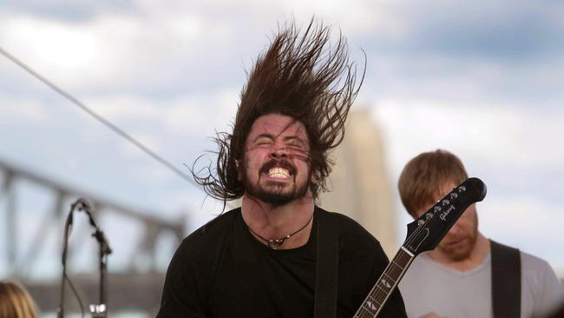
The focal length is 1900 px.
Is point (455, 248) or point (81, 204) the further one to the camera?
point (81, 204)

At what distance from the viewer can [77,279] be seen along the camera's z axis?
16.2 meters

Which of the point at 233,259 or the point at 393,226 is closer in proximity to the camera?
the point at 233,259

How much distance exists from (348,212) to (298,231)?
15.9m

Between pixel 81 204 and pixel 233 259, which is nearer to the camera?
pixel 233 259

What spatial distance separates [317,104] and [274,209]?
48 cm

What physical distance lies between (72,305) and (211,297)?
11.2m

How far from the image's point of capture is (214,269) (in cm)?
616

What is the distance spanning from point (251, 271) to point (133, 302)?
11347mm

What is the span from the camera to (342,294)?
6.15m

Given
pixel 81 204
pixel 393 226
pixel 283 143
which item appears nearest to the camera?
pixel 283 143

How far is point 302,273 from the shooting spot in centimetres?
610

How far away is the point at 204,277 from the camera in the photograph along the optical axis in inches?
242

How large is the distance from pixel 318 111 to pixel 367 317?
31.5 inches

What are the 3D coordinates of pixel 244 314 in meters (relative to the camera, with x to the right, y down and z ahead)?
(-0.12, 0.49, 6.02)

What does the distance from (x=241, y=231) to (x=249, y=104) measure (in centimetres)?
43

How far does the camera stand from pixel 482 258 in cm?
731

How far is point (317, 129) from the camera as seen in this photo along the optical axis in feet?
20.9

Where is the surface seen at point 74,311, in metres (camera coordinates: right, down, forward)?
(-1.81, 1.33, 16.55)

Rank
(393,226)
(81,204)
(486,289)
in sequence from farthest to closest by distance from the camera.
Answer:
(393,226), (81,204), (486,289)

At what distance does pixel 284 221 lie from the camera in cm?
614

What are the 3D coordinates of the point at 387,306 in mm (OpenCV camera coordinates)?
(341, 475, 6129)

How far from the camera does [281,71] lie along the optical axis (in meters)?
6.48
